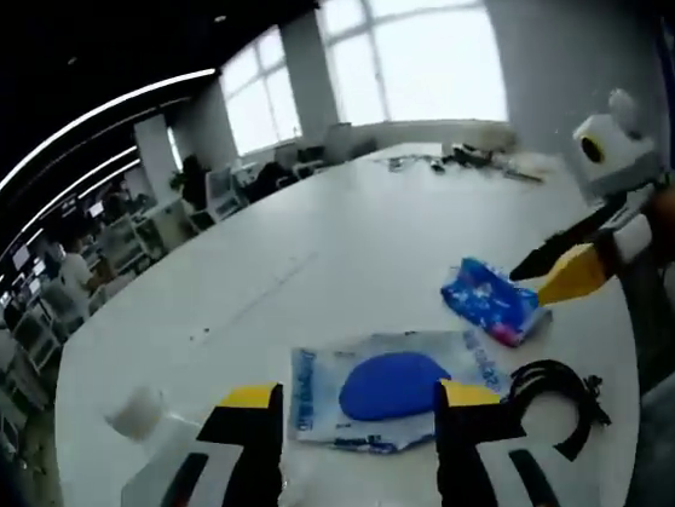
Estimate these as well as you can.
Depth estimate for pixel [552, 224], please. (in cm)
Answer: It's roughly 42.5 cm from the lens.
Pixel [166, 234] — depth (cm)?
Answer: Around 246.0 cm.
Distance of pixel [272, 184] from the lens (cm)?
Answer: It's 246.7 cm away.
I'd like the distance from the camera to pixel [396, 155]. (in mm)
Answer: Roughly 1331 mm.
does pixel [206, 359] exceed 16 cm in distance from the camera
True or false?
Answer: True.
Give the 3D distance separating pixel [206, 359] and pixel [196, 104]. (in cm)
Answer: Just about 574.8 cm.
